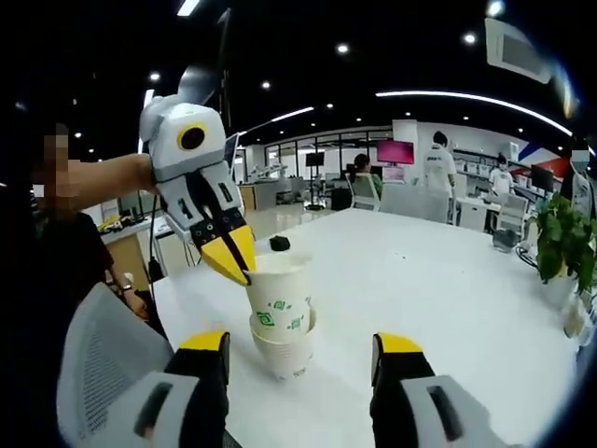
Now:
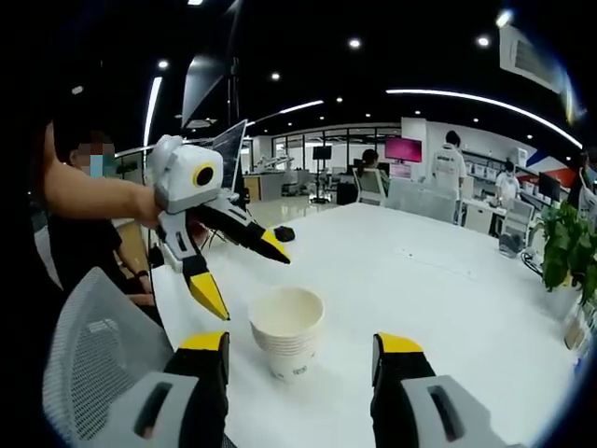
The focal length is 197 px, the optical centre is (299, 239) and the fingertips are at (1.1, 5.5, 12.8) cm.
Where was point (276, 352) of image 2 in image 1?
[275, 354]
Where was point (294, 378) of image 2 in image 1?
[293, 380]
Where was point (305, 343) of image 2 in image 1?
[303, 345]
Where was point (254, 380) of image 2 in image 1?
[254, 381]
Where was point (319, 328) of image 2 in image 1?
[316, 330]
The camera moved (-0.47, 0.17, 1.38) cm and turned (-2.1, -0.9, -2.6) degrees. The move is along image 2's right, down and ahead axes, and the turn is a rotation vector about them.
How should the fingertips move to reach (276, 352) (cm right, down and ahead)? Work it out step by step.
Match in image 1: (275, 354)
Lens distortion: too large to triangulate
Depth by eye ≈ 17.2 cm
Right of the camera ≈ -2.3 cm
Down from the camera ≈ 11.2 cm
Offset = (right, down, depth) - fingertips = (-2.3, 11.2, 17.2) - (1.1, 5.5, 12.8) = (-3.4, 5.7, 4.4) cm
Would closing now pinch that exact spot? no
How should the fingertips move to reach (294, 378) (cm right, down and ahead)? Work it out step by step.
Match in image 1: (293, 380)
Lens distortion: too large to triangulate
Depth by eye ≈ 20.5 cm
Right of the camera ≈ -0.6 cm
Down from the camera ≈ 17.7 cm
Offset = (right, down, depth) - fingertips = (-0.6, 17.7, 20.5) - (1.1, 5.5, 12.8) = (-1.7, 12.2, 7.7) cm
Would closing now pinch that exact spot? no
